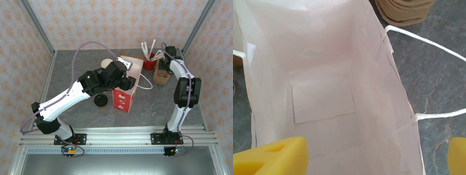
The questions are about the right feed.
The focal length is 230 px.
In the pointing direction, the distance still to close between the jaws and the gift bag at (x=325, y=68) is 0.294 metres.
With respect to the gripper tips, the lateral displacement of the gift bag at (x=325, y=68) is 0.093 metres left.
